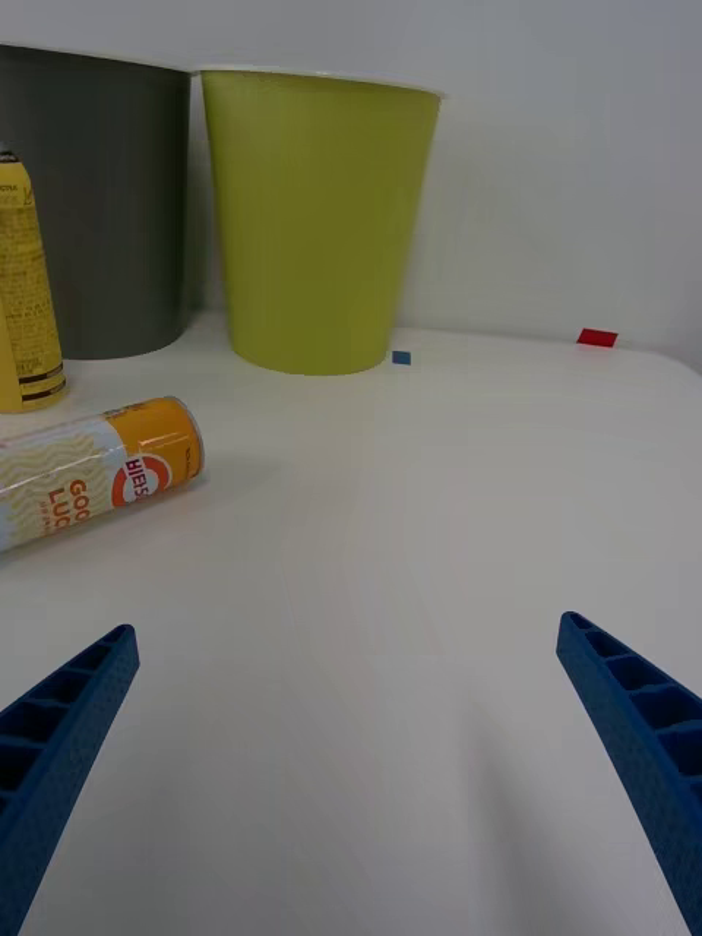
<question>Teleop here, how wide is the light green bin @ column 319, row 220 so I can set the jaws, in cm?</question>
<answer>16.9 cm</answer>
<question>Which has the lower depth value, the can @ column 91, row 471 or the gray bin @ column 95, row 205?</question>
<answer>The can</answer>
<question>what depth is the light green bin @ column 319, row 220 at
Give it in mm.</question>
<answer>445 mm</answer>
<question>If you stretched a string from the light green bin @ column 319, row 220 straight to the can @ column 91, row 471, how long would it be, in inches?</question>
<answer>10.7 in</answer>
